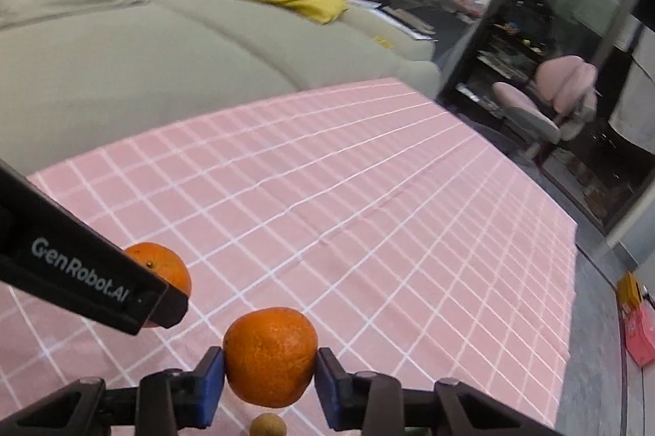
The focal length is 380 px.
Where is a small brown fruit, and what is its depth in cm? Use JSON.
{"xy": [269, 431], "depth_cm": 22.2}
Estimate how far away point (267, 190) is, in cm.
40.5
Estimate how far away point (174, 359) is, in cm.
25.8
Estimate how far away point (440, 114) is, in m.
0.794
